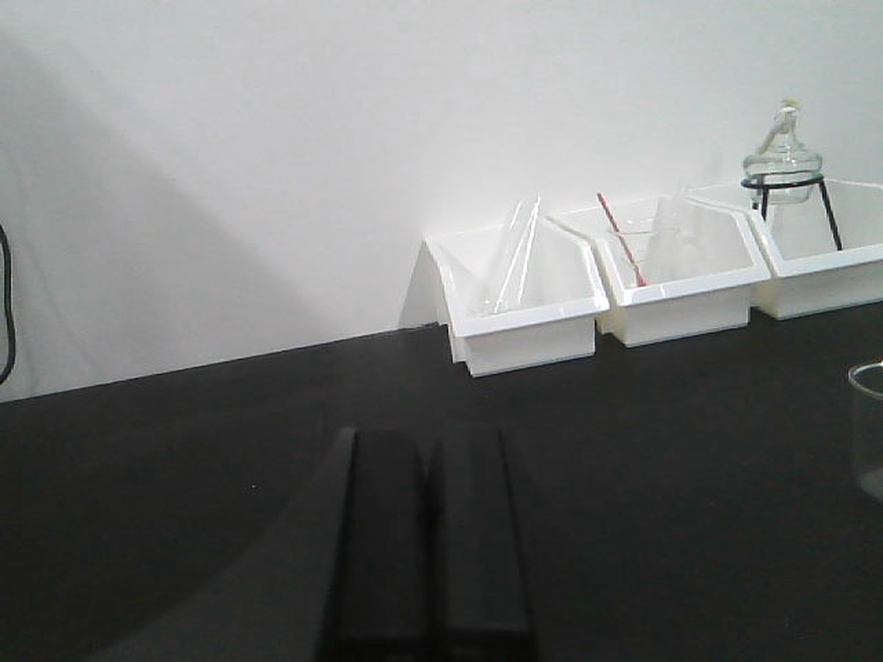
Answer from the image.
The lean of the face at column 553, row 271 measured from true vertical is 10°.
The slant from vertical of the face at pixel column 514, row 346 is 8°.
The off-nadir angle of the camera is 71°.
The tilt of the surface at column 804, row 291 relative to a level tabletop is 80°.
